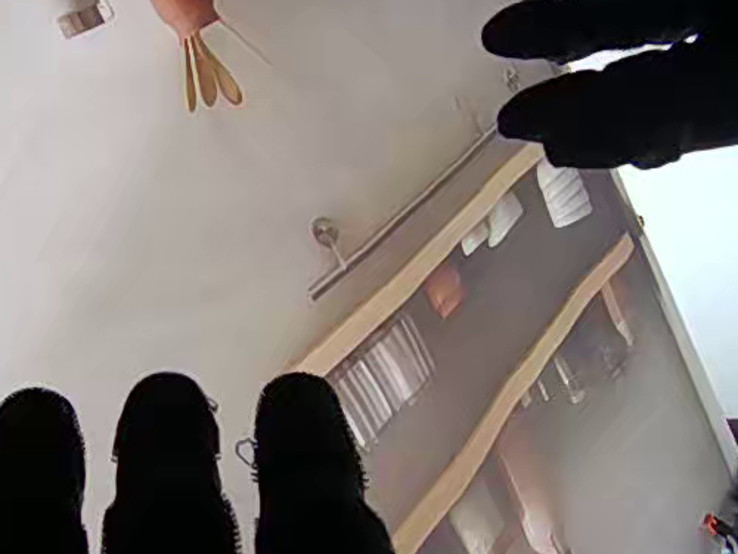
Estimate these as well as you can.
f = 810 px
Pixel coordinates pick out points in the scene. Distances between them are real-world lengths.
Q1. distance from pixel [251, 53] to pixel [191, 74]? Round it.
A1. It's about 8 centimetres.

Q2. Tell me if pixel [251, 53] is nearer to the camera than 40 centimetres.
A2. no

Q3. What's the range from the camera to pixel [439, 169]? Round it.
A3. Somewhere near 99 centimetres.

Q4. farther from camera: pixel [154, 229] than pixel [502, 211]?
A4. no

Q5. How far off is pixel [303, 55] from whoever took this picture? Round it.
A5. Estimated at 86 centimetres.

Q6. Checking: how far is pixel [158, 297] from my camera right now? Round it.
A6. Depth: 68 centimetres.

